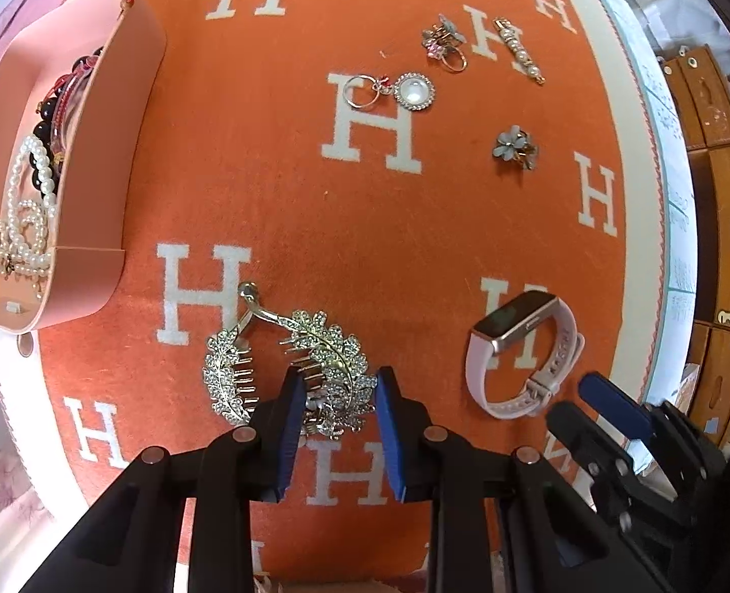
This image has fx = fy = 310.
The point at (370,270) appears at a camera distance of 0.131 m.
The point at (274,515) appears at a camera distance of 0.138 m.
The point at (135,267) appears at a camera distance of 0.113 m.
The point at (525,385) appears at a camera distance of 0.152 m.
The point at (340,260) appears at a camera distance of 0.129 m.
The point at (156,98) appears at a camera distance of 0.104 m.
The point at (468,64) sits 0.128 m from the camera.
The distance from the point at (135,267) to the point at (274,515) is 0.150 m.
